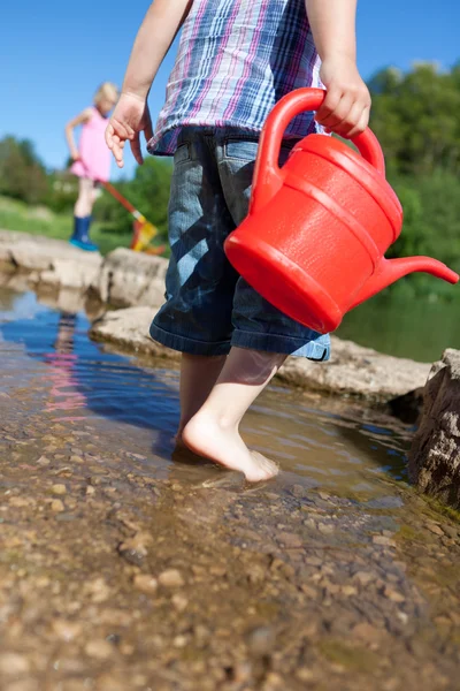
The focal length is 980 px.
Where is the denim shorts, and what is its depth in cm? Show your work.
Location: (204, 260)
Endpoints: (197, 127), (227, 352)
Apparent size = √((227 − 197)² + (352 − 127)²) = 227 px
Actual size ≈ 33.0 cm
Distance from the camera = focal length × actual size ÷ apparent size = 980 × 33.0 ÷ 227 = 142.5 cm
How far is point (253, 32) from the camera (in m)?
1.352
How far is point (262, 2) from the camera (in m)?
1.353
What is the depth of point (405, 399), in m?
2.079
